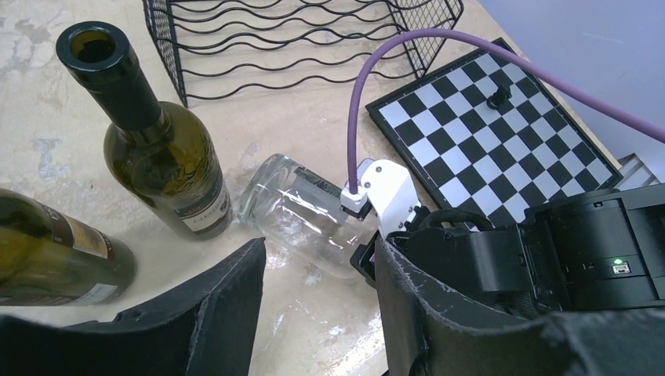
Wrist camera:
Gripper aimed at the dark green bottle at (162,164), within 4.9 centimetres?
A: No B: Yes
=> A
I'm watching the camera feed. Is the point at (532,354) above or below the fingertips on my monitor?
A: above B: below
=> B
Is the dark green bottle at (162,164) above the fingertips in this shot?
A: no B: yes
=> B
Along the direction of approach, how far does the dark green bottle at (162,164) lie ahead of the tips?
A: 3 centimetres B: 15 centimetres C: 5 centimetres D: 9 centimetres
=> D
